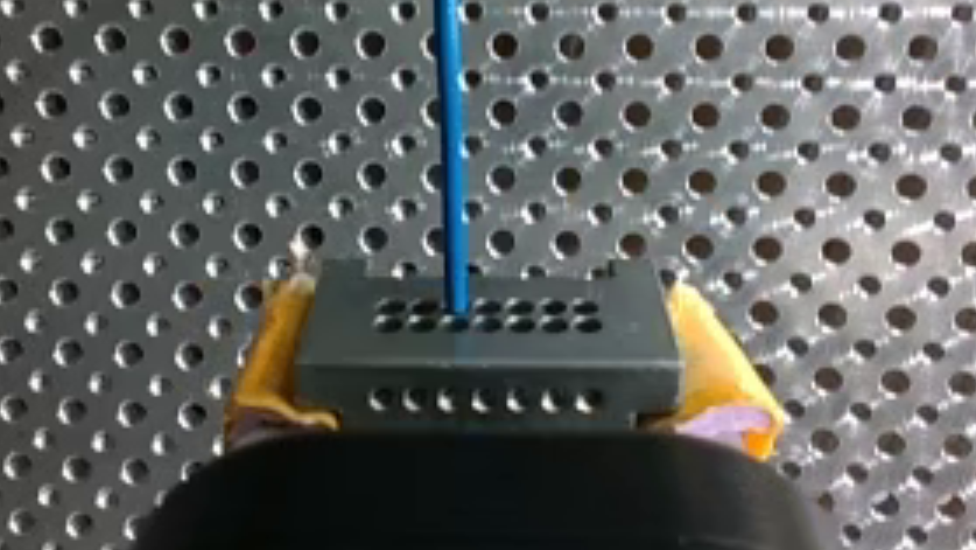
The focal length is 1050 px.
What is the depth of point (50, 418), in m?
0.348
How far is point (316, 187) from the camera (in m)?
0.326
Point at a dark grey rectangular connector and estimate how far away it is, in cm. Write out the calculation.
Location: (557, 355)
Edge pixels: (302, 346), (676, 346)
Apparent size = 676 - 302 = 374 px
Real size ≈ 3.9 cm
Distance from the camera = focal length * real size / apparent size = 1050 * 3.9 / 374 = 10.9 cm
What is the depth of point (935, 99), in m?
0.307
